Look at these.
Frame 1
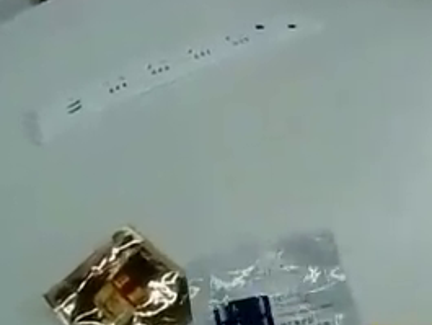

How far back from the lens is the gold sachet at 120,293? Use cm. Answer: 15.6 cm
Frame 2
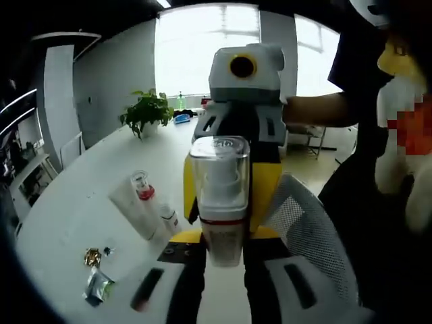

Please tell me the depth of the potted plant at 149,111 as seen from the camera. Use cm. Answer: 79.5 cm
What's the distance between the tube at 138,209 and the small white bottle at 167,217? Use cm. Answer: 6.3 cm
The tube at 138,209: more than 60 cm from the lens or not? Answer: no
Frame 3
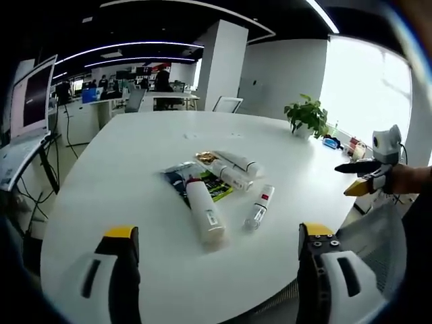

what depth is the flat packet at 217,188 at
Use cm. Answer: 33.5 cm
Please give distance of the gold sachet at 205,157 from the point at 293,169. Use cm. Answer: 33.1 cm
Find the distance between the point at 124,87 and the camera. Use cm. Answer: 397.1 cm
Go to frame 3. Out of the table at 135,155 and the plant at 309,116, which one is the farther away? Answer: the plant
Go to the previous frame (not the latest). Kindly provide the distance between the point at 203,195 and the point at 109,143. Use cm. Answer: 118.5 cm
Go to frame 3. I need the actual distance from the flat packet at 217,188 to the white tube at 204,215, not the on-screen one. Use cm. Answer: 12.0 cm
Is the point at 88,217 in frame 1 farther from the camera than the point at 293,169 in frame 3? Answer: no
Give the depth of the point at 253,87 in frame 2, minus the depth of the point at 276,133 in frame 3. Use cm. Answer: -76.6 cm
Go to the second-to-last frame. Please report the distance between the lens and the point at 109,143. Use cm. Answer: 87.5 cm
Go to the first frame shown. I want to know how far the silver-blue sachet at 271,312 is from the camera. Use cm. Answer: 14.0 cm
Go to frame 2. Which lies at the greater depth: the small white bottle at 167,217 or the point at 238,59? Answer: the small white bottle at 167,217
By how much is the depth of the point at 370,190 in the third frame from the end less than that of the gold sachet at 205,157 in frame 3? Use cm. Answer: 28.0 cm
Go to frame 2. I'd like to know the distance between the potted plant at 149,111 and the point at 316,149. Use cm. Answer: 287.0 cm
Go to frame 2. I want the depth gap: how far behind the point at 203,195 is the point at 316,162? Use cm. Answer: 193.6 cm
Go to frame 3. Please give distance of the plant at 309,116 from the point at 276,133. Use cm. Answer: 29.7 cm
